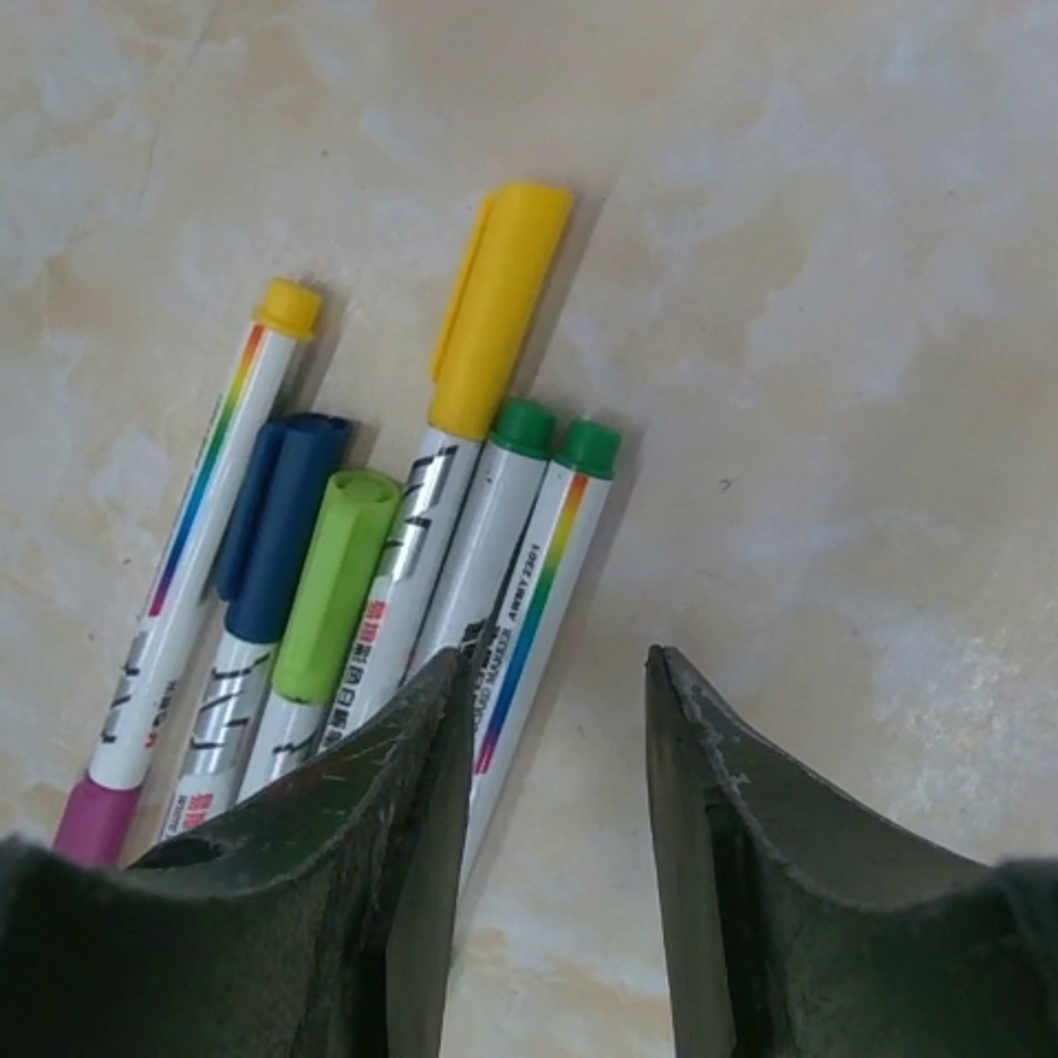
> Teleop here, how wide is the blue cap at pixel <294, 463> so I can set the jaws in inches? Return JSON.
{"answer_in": 0.5}
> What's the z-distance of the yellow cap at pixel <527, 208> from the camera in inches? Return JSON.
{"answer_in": 5.8}
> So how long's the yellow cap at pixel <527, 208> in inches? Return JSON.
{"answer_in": 1.6}
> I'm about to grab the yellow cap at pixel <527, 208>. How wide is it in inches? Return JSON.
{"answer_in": 0.5}
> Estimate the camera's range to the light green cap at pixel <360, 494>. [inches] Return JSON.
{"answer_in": 6.4}
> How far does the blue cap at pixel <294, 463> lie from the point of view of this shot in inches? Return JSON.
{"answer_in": 6.3}
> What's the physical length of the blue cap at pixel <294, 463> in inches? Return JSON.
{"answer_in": 1.6}
